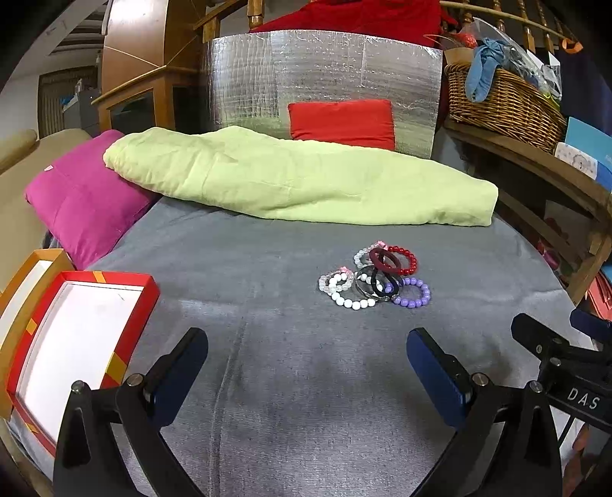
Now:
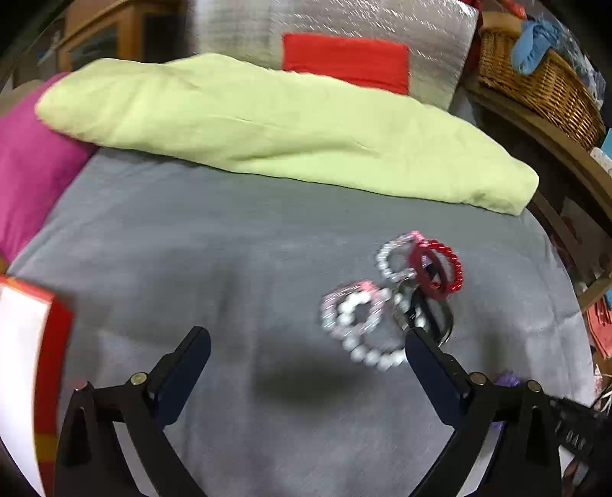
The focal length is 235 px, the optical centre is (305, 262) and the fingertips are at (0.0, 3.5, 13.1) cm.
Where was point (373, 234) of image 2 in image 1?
[351, 245]
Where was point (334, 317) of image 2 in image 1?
[326, 285]
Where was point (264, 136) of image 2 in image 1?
[282, 193]
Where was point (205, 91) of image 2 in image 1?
[241, 163]
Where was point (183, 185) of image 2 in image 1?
[229, 226]
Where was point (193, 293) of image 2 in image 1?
[241, 280]
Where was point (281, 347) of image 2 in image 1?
[295, 300]
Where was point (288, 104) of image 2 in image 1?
[296, 170]
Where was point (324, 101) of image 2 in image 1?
[319, 167]
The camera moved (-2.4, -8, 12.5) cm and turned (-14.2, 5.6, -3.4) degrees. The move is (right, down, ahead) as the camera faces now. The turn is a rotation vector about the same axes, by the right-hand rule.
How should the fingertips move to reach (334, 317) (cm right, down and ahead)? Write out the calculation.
Same point in image 1: (326, 285)
Lens distortion: small
Corrected for the turn = (326, 285) rotated by (14.2, -5.6, 3.4) degrees = (303, 227)
Parallax in y = 227 - 317 = -90 px
Pixels from centre = 227 - 262 = -35 px
Depth = (focal length × move down - pixels from centre × move ahead) / parallax = (235 × (-8) - (-35) × 12.5) / (-90) = (-1880 - (-437.5)) / (-90) = -1442.5 / (-90) = 16.0 cm
Right of the camera = (x - centre x) × depth / focal length = (334 - 305) × 16.0 / 235 = 2.0 cm
Down from the camera = (y - centre y) × depth / focal length = (317 - 262) × 16.0 / 235 = 3.7 cm
Offset = (right, down, depth) - fingertips = (2.0, 3.7, 16.0) - (0.0, 3.5, 13.1) = (2.0, 0.2, 2.9) cm
Would the fingertips close on that exact spot? no
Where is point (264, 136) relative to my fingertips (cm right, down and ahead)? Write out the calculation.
Same point in image 1: (282, 193)
Lens distortion: too large to triangulate
Estimated depth ≈ 23.1 cm
Right of the camera ≈ -4.5 cm
Down from the camera ≈ -13.9 cm
Offset = (right, down, depth) - fingertips = (-4.5, -13.9, 23.1) - (0.0, 3.5, 13.1) = (-4.5, -17.4, 10.0) cm
Would the fingertips close on that exact spot? no
